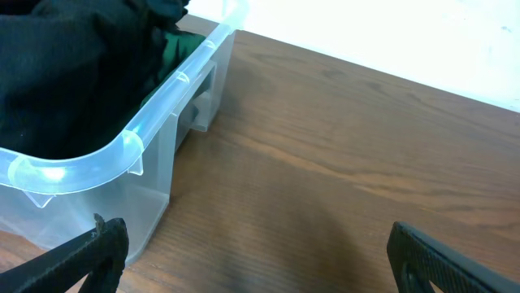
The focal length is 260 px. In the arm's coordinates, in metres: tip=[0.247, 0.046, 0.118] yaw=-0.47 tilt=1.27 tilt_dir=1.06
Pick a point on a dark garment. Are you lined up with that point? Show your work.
Dark garment: pixel (82, 48)
Where the gripper would land if lowered vertically: below the image
Offset right in the image ~ -0.100 m
Offset up in the image ~ 0.093 m
Image right, in the arm's axes = (cos(yaw), sin(yaw)) = (cos(-0.47), sin(-0.47)) = (0.892, -0.453)
Image up, in the arm's axes = (-sin(yaw), cos(yaw)) = (0.453, 0.892)
Move = offset right * image right + offset up * image up = -0.100 * (0.892, -0.453) + 0.093 * (0.453, 0.892) = (-0.047, 0.128) m
Goal = tip + move = (0.247, 0.046) + (-0.047, 0.128) = (0.200, 0.174) m
Distance to move = sqrt((-0.047)**2 + 0.128**2) = 0.136 m
Lined up (within 0.02 m)? 0.136 >= 0.02, so no
